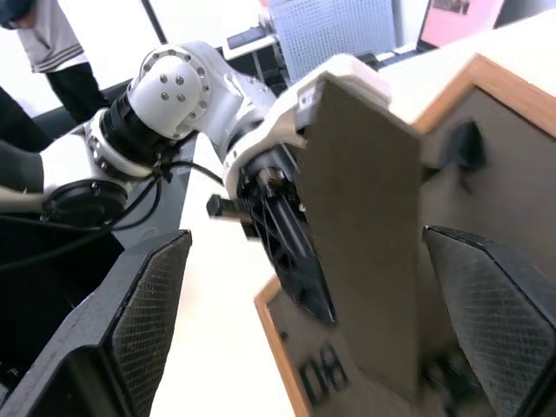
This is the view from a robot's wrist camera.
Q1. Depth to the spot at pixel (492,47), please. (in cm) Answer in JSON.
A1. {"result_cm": 59.8}

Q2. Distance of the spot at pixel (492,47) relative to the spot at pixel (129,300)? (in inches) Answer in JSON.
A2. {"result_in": 29.1}

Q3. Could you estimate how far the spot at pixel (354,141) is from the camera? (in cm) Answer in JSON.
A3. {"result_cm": 9.7}

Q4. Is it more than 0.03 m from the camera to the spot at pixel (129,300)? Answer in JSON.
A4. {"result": true}

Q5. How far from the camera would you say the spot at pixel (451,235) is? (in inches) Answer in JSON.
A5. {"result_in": 3.6}

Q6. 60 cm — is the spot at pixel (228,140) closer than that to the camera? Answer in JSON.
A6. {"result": true}

